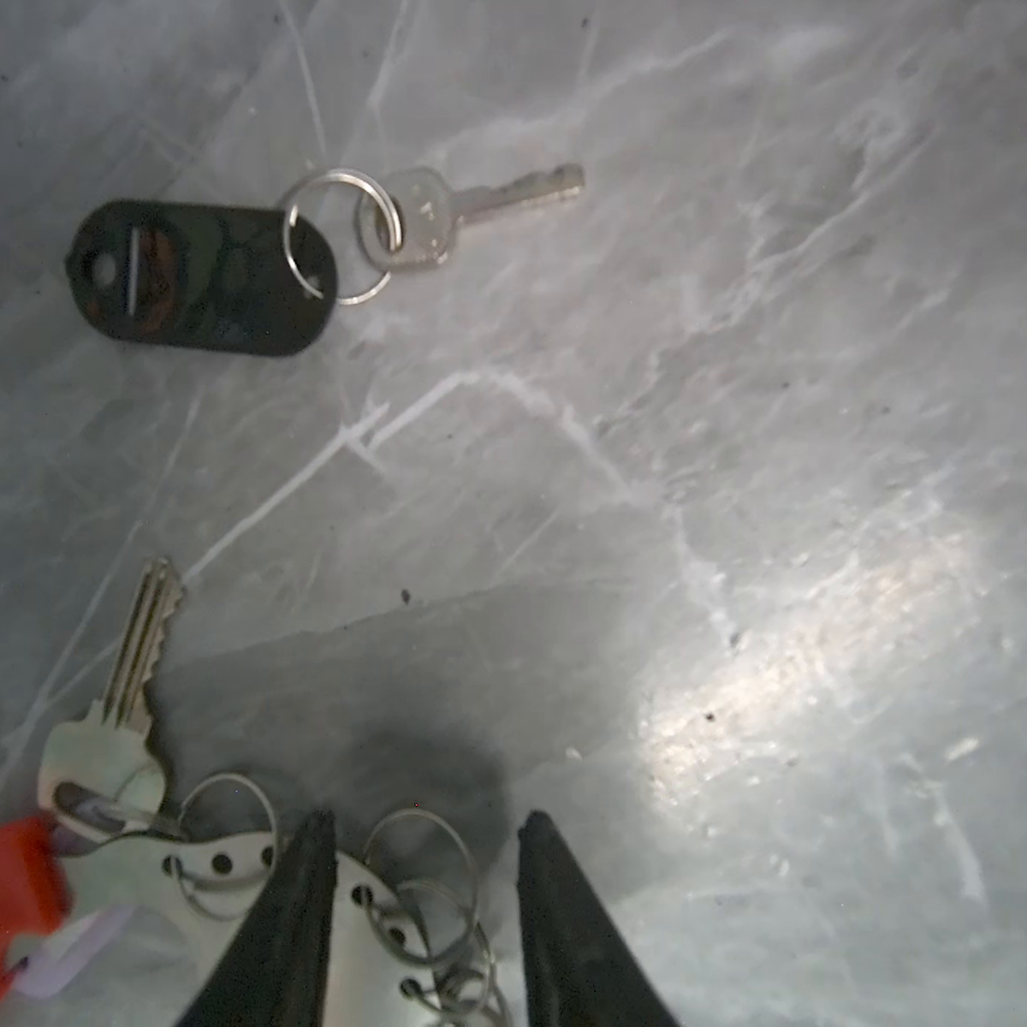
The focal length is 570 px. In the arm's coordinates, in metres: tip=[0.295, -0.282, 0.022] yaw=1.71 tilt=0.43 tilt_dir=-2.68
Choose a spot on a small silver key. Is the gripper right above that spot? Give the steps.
Small silver key: at (429, 219)
Going straight down, the gripper lands at: (432, 812)
Offset right in the picture ≈ 0.001 m
Offset up in the picture ≈ 0.095 m
Picture right, in the arm's axes = (cos(yaw), sin(yaw)) = (cos(1.71), sin(1.71)) = (-0.139, 0.990)
Picture up, in the arm's axes = (-sin(yaw), cos(yaw)) = (-0.990, -0.139)
Move = offset right * picture right + offset up * picture up = 0.001 * (-0.139, 0.990) + 0.095 * (-0.990, -0.139) = (-0.094, -0.012) m
Target = tip + move = (0.295, -0.282) + (-0.094, -0.012) = (0.201, -0.294) m
Distance to move = sqrt((-0.094)^2 + (-0.012)^2) = 0.095 m
Lined up (within 0.02 m)? 0.095 >= 0.02, so no
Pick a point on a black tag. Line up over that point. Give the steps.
Black tag: at (202, 276)
Going straight down, the gripper lands at: (432, 812)
Offset right in the picture ≈ -0.037 m
Offset up in the picture ≈ 0.088 m
Picture right, in the arm's axes = (cos(yaw), sin(yaw)) = (cos(1.71), sin(1.71)) = (-0.139, 0.990)
Picture up, in the arm's axes = (-sin(yaw), cos(yaw)) = (-0.990, -0.139)
Move = offset right * picture right + offset up * picture up = -0.037 * (-0.139, 0.990) + 0.088 * (-0.990, -0.139) = (-0.082, -0.049) m
Target = tip + move = (0.295, -0.282) + (-0.082, -0.049) = (0.213, -0.331) m
Distance to move = sqrt((-0.082)^2 + (-0.049)^2) = 0.096 m
Already lined up (within 0.02 m)? 0.096 >= 0.02, so no
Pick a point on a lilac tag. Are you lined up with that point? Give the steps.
Lilac tag: at (75, 955)
Going straight down, the gripper lands at: (432, 812)
Offset right in the picture ≈ -0.074 m
Offset up in the picture ≈ -0.035 m
Picture right, in the arm's axes = (cos(yaw), sin(yaw)) = (cos(1.71), sin(1.71)) = (-0.139, 0.990)
Picture up, in the arm's axes = (-sin(yaw), cos(yaw)) = (-0.990, -0.139)
Move = offset right * picture right + offset up * picture up = -0.074 * (-0.139, 0.990) + (-0.035) * (-0.990, -0.139) = (0.045, -0.068) m
Target = tip + move = (0.295, -0.282) + (0.045, -0.068) = (0.340, -0.350) m
Distance to move = sqrt(0.045^2 + (-0.068)^2) = 0.082 m
Lined up (within 0.02 m)? 0.082 >= 0.02, so no
